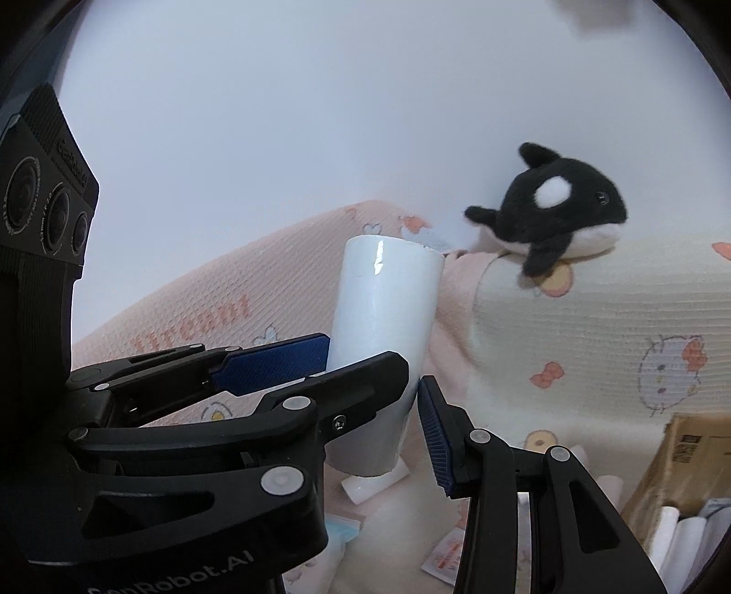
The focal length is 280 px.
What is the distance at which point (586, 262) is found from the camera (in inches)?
9.91

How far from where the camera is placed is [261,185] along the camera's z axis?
0.471 metres

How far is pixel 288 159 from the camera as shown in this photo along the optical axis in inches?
19.48

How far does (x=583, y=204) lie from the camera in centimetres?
22.1

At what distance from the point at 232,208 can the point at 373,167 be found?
303mm

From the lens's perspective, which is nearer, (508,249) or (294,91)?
(508,249)

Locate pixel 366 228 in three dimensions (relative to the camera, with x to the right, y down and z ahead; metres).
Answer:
(-0.001, -0.140, 0.482)

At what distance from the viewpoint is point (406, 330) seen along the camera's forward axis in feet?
0.339

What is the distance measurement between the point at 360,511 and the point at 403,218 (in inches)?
19.55

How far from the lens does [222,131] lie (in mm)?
409

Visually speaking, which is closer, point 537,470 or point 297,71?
point 537,470

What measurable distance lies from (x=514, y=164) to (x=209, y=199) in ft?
1.686

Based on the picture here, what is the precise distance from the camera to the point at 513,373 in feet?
1.259

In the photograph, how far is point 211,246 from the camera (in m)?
0.428

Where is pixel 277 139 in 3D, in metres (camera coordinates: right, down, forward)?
(-0.183, -0.342, 0.475)

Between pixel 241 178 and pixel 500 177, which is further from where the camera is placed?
pixel 241 178

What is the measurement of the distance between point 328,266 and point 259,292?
0.387ft

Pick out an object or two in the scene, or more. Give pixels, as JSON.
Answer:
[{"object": "cardboard box", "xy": [685, 462]}]
